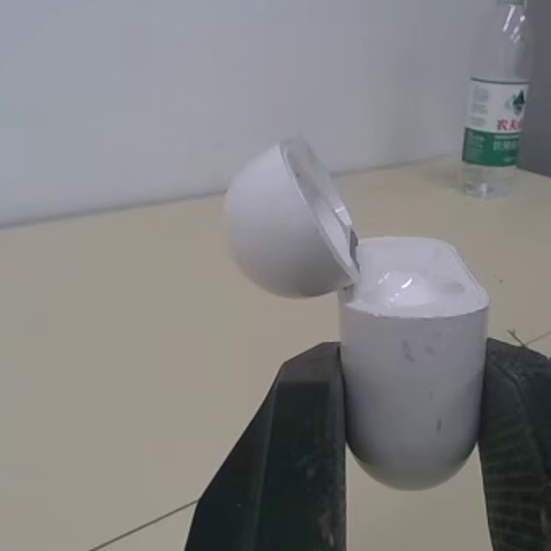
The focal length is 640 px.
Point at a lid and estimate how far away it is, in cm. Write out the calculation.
Location: (290, 235)
Edge pixels: (255, 160), (319, 294)
Size in the image = √((319 - 255)² + (294 - 160)²) = 148 px
Physical size ≈ 1.9 cm
Distance from the camera = focal length · physical size / size in the image = 640 · 1.9 / 148 = 8.2 cm
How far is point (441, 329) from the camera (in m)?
0.08
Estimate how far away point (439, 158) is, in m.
0.87
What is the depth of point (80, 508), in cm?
25.8
